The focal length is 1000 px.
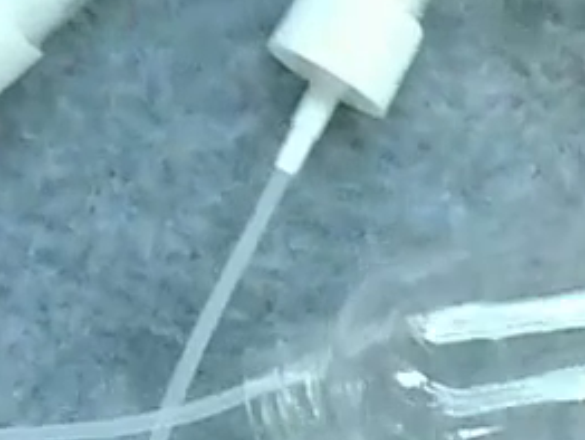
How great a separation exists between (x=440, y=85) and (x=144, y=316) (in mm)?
70

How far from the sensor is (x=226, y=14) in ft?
0.647

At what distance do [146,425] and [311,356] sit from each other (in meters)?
0.034

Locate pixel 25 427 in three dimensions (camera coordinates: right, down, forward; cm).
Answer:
(-4.9, 3.9, 19.8)

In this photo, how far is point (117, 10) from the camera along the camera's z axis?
0.660 feet

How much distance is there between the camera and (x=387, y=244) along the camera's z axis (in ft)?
0.617

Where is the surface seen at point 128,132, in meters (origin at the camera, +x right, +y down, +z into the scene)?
(-0.030, -0.016, 0.199)

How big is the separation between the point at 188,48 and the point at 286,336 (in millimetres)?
57

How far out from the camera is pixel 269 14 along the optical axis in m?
0.196

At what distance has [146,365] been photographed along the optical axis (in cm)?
19.4

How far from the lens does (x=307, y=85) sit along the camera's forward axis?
7.61 inches

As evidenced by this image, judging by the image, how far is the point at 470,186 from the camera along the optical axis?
18.6 cm

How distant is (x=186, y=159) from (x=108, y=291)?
0.094 feet

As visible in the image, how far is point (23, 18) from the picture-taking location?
0.186m

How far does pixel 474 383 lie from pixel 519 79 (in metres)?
0.057

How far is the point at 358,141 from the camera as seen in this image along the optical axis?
191 millimetres

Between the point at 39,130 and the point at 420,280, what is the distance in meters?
0.077

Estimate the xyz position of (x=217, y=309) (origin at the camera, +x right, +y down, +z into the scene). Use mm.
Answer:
(-14, 17, 193)
